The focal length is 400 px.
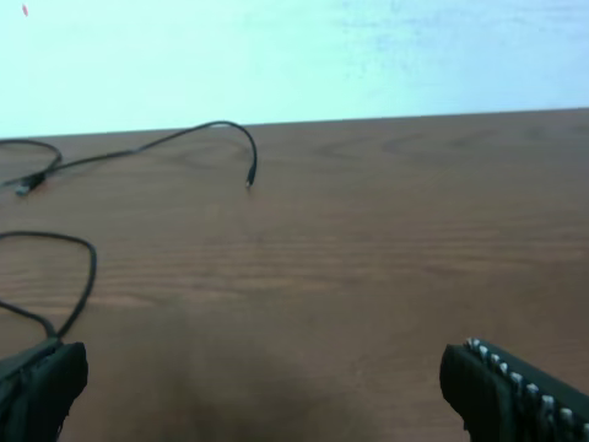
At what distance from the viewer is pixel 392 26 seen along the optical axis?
57.7cm

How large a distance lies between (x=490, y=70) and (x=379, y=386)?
0.567 metres

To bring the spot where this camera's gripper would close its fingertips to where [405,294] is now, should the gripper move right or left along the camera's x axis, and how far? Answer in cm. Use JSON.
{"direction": "right", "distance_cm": 10.2}

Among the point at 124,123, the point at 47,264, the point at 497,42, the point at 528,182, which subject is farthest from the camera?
the point at 497,42

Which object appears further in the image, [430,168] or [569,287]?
[430,168]

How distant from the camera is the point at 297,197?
0.464 m

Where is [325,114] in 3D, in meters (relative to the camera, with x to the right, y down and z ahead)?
(0.048, -0.168, 0.636)

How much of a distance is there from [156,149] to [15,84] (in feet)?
0.697

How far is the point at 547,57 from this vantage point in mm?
654

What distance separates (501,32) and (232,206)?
1.617 ft

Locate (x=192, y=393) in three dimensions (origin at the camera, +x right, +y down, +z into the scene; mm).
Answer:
(-70, 117, 264)

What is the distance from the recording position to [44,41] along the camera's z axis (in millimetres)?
498

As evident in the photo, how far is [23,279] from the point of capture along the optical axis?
336 mm

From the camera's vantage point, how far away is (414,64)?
617 millimetres

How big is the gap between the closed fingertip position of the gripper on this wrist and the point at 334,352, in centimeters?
21.6

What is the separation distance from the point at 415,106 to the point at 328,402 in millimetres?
525

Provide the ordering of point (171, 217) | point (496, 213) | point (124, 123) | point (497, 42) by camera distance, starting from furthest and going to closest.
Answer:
point (497, 42), point (124, 123), point (496, 213), point (171, 217)

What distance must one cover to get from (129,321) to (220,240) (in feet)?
0.392

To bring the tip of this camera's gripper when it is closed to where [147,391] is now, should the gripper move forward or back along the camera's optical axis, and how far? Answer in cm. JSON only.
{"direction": "forward", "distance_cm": 16.9}

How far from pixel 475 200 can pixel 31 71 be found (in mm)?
594

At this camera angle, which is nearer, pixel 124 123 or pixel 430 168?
pixel 430 168

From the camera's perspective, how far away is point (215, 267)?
36.2cm

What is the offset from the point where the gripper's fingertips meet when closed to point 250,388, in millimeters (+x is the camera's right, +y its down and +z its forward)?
(-23, 81, 176)

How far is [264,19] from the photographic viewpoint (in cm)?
53.8

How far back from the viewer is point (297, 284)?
351mm

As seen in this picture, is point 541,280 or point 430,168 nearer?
point 541,280

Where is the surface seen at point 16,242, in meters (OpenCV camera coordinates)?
(-0.277, 0.021, 0.376)
